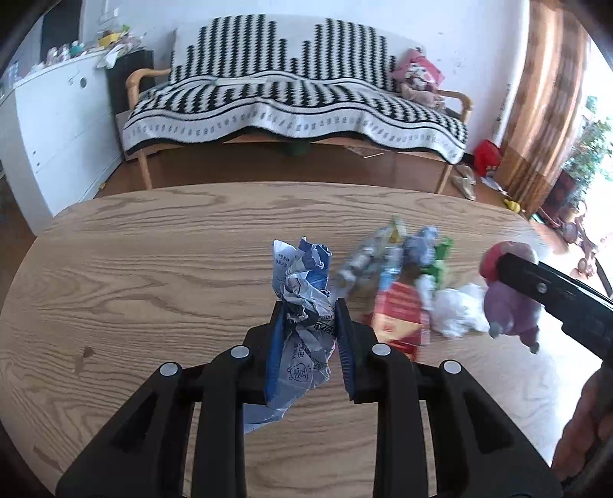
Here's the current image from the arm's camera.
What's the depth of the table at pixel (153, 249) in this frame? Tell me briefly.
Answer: 24.6 cm.
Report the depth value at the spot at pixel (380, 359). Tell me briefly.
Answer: 7.0 cm from the camera.
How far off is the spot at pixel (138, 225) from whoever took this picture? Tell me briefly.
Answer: I'd estimate 26.8 cm.
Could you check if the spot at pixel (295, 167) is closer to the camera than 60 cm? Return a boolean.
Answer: False
